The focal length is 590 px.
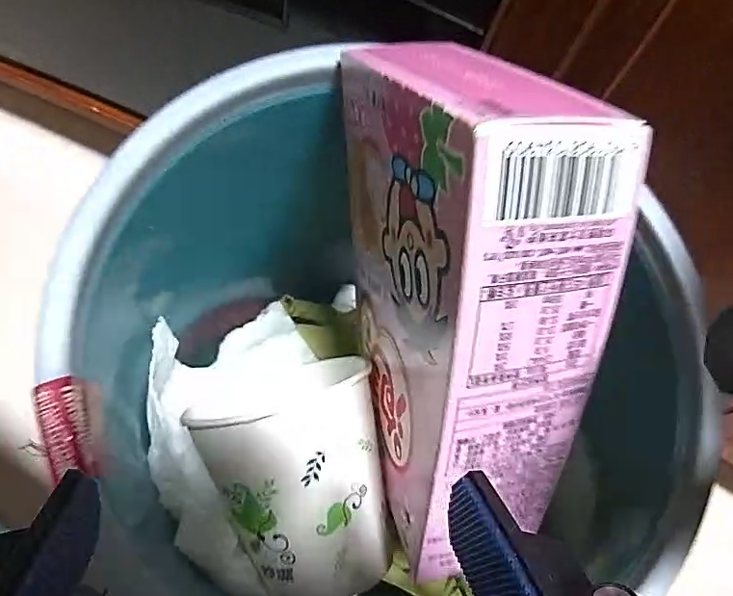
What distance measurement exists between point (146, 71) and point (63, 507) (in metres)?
0.478

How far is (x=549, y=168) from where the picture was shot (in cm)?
11.6

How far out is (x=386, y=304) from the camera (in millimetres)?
188

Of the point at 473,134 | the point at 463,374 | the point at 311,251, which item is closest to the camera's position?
the point at 473,134

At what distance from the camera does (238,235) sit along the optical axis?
0.856ft

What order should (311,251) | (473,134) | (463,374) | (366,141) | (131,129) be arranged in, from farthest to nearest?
(131,129) → (311,251) → (366,141) → (463,374) → (473,134)

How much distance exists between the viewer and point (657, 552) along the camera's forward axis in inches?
6.72

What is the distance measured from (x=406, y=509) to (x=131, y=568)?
9.0cm

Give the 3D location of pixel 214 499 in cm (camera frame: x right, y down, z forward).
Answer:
(-5.4, 7.3, 20.0)

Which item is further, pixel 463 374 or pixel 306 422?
pixel 306 422

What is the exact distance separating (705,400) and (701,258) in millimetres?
214

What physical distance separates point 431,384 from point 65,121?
2.293 ft

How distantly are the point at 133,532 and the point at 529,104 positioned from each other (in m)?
0.156

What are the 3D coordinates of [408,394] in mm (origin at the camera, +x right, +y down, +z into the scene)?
(13, 28, 172)

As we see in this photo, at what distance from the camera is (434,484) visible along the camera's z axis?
0.159 meters

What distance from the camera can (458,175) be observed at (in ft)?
0.394

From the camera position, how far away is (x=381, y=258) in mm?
188

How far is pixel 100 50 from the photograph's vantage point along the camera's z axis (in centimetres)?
47.5

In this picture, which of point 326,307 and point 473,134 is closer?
point 473,134

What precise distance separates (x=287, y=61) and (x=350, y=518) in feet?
0.538

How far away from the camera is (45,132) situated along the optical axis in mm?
659

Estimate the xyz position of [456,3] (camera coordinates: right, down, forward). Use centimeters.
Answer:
(5.4, -16.0, 29.4)

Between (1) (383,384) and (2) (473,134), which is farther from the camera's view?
(1) (383,384)
